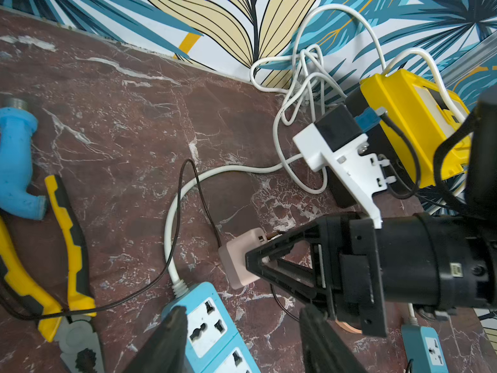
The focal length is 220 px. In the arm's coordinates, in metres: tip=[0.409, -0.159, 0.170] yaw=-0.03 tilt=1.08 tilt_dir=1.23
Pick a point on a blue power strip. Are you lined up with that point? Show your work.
Blue power strip: pixel (221, 362)
Where the gripper would land if lowered vertically: (164, 319)
Error right in the picture ~ 0.049 m
Error up in the picture ~ -0.033 m
Picture right, in the arm's axes = (cos(yaw), sin(yaw)) = (cos(-0.03), sin(-0.03)) = (1.000, -0.030)
Picture up, in the arm's axes = (-sin(yaw), cos(yaw)) = (0.030, 1.000)
Move = error right * picture right + error up * picture up = 0.049 * (1.000, -0.030) + (-0.033) * (0.030, 1.000) = (0.048, -0.034) m
New position = tip + move = (0.409, -0.159) + (0.048, -0.034) = (0.457, -0.193) m
Distance to move = sqrt(0.048**2 + (-0.034)**2) = 0.059 m
Lined up (within 0.02 m)? 0.059 >= 0.02, so no
